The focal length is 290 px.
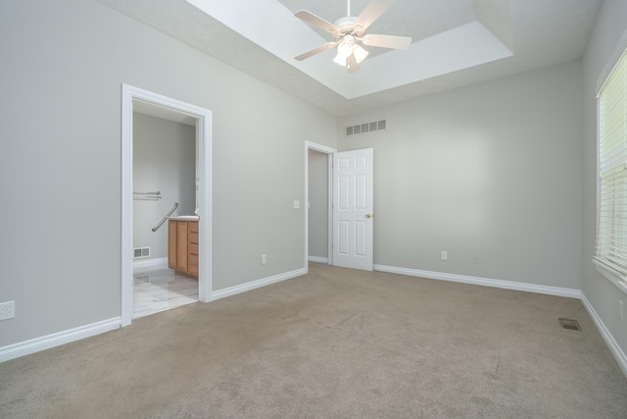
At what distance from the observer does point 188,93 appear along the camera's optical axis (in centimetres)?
318

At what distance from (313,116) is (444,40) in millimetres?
2182

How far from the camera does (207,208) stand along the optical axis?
3.37 meters

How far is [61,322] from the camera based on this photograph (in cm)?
232

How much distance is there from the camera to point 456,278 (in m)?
4.38

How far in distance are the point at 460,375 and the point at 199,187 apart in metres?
3.03

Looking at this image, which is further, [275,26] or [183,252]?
[183,252]

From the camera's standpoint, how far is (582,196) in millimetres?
3469

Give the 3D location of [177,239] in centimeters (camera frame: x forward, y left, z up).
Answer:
(461, 212, -48)

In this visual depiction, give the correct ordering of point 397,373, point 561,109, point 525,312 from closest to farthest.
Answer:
point 397,373
point 525,312
point 561,109

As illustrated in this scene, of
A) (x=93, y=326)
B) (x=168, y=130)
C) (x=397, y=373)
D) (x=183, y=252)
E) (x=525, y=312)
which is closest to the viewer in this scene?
(x=397, y=373)

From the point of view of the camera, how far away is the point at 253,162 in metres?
3.94

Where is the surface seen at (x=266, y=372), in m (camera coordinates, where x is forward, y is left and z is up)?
(1.94, 0.31, -1.07)

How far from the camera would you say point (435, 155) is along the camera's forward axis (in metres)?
4.56

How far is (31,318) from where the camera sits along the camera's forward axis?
2.19m

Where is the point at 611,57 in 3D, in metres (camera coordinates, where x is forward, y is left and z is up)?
(2.18, -2.21, 1.12)

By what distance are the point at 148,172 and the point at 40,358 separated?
4.12 meters

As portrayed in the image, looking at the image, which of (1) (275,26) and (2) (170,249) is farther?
(2) (170,249)

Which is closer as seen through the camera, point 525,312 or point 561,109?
point 525,312

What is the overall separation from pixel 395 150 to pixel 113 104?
3.94 meters

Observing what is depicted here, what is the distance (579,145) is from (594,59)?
1.05 meters

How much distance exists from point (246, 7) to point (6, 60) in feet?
6.53

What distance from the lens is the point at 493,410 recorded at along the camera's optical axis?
157 cm
